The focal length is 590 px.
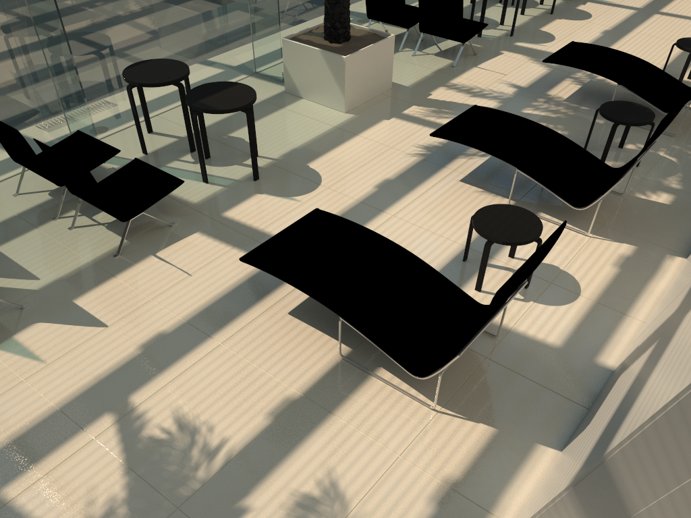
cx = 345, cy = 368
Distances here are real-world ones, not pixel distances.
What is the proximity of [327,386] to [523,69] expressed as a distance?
6513mm

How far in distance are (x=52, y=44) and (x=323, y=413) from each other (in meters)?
4.60

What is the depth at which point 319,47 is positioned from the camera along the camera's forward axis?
7.06 m

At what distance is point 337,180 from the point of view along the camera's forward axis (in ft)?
20.1

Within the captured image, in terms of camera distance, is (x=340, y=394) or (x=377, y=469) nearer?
(x=377, y=469)

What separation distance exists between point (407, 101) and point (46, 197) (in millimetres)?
4448

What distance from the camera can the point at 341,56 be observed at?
6.79m

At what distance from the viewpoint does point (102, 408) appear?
4.02 meters

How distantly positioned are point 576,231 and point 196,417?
3.88 meters

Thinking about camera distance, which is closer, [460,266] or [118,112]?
[460,266]

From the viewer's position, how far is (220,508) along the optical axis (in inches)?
138

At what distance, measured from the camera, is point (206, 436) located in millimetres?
3862

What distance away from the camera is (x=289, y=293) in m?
4.88

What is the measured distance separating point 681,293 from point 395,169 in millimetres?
3337

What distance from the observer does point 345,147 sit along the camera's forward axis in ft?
21.8

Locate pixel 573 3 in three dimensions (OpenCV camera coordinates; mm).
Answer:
(4050, -6481, 10430)

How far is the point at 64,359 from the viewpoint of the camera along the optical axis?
14.2 ft

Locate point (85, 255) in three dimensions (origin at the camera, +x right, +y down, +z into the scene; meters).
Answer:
(-2.30, -1.00, 5.20)

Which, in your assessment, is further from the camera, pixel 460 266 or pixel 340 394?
pixel 460 266

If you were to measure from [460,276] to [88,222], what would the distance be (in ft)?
11.5

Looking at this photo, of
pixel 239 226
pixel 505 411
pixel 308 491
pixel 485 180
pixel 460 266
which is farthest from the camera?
pixel 485 180

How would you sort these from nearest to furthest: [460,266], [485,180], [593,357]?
[593,357], [460,266], [485,180]

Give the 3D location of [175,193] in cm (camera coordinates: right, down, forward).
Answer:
(-172, -177, 593)
